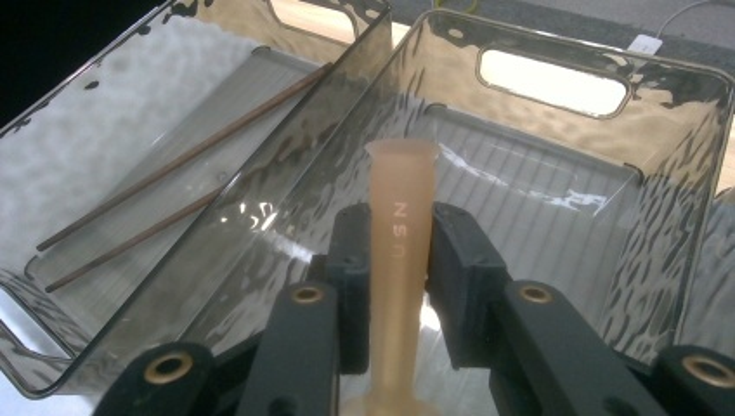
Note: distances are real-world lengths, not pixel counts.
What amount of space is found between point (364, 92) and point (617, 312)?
0.540 ft

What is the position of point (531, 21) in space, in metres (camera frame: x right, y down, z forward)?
(0.576, -0.654, 1.312)

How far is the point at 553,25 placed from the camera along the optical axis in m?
1.287

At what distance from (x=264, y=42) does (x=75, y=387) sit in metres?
0.296

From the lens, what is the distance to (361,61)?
0.727ft

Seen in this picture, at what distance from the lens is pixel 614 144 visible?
230 mm

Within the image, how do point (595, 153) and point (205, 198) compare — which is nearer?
point (595, 153)

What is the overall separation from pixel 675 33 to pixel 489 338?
1.590 m

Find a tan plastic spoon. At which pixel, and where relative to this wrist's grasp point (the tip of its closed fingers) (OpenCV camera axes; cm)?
(399, 260), offset (-0.2, 0.5, -2.9)

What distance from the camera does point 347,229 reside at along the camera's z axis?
3.15 inches

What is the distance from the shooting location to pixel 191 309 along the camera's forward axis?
0.594ft

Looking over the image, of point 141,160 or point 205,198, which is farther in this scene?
point 141,160

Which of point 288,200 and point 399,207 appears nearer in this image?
point 399,207

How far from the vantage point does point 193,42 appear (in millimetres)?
291

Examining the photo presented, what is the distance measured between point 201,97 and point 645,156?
32.7 centimetres

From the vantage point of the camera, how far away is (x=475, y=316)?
7.3 centimetres

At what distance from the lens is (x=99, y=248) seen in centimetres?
25.6

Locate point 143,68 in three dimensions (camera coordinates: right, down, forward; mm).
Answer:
(-160, -100, 267)
